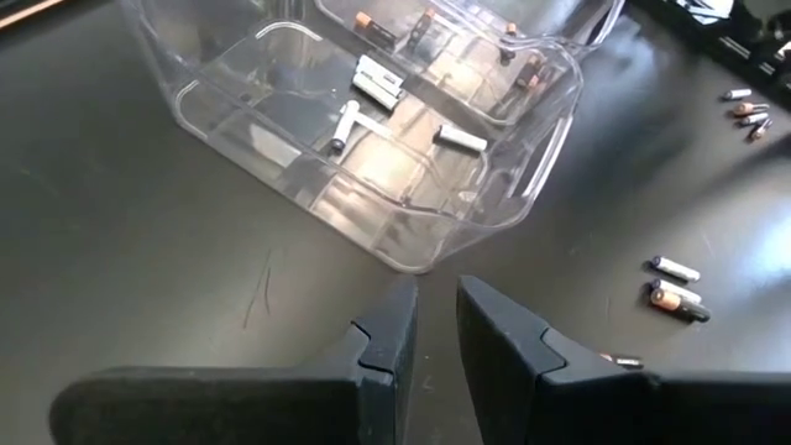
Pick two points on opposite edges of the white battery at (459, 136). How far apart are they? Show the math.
Real size ≈ 4.3 cm
Endpoints: (439, 130), (486, 146)
Size in pixels = sqrt((486 - 439)^2 + (146 - 130)^2) = 50 px
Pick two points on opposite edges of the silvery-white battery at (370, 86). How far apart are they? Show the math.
Real size ≈ 4.2 cm
Endpoints: (354, 75), (395, 105)
Size in pixels = sqrt((395 - 354)^2 + (105 - 75)^2) = 51 px
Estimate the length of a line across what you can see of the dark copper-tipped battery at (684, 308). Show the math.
Real size ≈ 5.1 cm
Endpoints: (652, 294), (708, 319)
Size in pixels = sqrt((708 - 652)^2 + (319 - 294)^2) = 61 px
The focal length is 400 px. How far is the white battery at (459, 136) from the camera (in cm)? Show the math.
Distance = focal length * real size / size in pixels = 400 * 4.3 / 50 = 34.4 cm
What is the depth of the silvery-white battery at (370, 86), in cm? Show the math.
Distance = focal length * real size / size in pixels = 400 * 4.2 / 51 = 32.9 cm
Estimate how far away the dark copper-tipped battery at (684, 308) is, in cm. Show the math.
Distance = focal length * real size / size in pixels = 400 * 5.1 / 61 = 33.4 cm
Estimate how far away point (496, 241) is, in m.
0.311
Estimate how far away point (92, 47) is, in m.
0.284
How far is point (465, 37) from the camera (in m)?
0.408
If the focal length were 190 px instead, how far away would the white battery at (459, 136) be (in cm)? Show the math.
Distance = focal length * real size / size in pixels = 190 * 4.3 / 50 = 16.3 cm
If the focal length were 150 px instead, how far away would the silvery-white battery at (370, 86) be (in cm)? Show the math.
Distance = focal length * real size / size in pixels = 150 * 4.2 / 51 = 12.4 cm
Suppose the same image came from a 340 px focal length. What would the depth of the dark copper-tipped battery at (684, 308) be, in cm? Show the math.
Distance = focal length * real size / size in pixels = 340 * 5.1 / 61 = 28.4 cm
